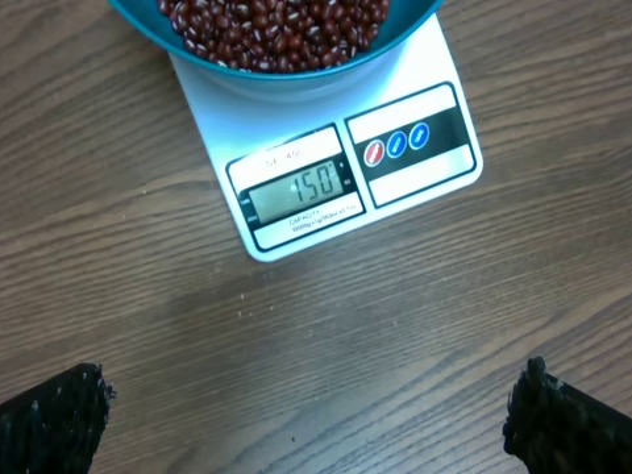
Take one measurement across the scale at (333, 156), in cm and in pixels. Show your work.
Real span: about 15.1 cm
Opposite edges: (212, 163), (454, 70)
Span in the image = sqrt((454 - 212)^2 + (163 - 70)^2) = 259 px
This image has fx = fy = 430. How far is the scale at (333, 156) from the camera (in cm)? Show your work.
Distance from the camera = focal length * real span / span in the image = 430 * 15.1 / 259 = 25.1 cm
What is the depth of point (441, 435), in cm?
27.7
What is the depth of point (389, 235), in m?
0.272
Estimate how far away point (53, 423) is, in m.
0.077
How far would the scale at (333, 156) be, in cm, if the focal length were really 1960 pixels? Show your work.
Distance from the camera = focal length * real span / span in the image = 1960 * 15.1 / 259 = 114.3 cm
